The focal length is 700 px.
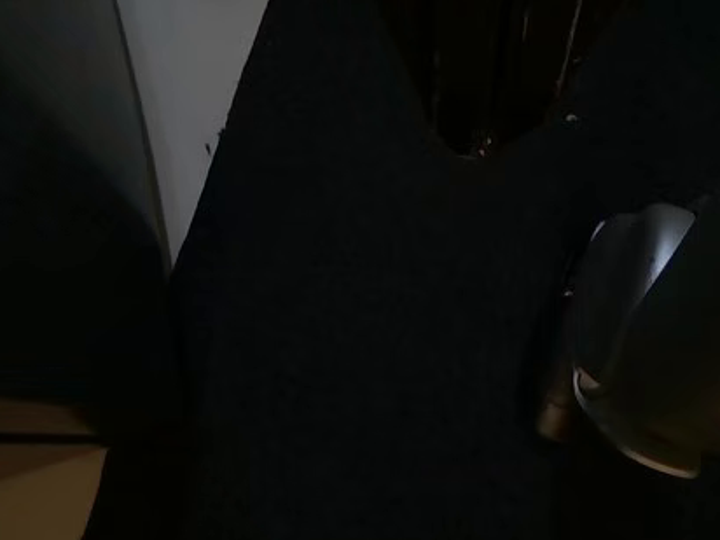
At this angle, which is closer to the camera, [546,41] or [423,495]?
[546,41]

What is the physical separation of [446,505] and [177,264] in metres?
0.29

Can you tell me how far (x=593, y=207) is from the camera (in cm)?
56.0

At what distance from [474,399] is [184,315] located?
0.24 m

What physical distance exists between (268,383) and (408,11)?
492mm

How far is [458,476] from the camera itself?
51.3cm

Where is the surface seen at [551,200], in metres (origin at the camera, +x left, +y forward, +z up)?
(-0.160, 0.566, 0.058)

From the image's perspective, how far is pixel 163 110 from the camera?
66.1 cm

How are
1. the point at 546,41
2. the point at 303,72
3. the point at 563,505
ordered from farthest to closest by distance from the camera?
1. the point at 303,72
2. the point at 563,505
3. the point at 546,41

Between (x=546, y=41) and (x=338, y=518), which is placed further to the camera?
(x=338, y=518)

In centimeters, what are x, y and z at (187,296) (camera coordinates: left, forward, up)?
(13.8, 57.7, -2.0)

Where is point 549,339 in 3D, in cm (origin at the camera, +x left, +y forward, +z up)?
(-14.8, 53.4, -5.4)

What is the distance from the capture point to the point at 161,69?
2.216 feet

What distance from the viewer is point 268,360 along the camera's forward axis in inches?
21.78

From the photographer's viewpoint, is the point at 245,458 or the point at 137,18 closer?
the point at 245,458

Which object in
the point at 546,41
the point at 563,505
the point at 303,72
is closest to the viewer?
the point at 546,41

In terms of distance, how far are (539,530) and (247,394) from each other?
9.36 inches

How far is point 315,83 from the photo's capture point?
2.045 feet

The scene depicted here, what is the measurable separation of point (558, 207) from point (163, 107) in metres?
0.38

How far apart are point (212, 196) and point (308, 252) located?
100 millimetres

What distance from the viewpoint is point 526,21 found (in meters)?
0.07

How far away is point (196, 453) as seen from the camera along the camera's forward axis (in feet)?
1.76

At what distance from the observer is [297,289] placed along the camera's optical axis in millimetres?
568
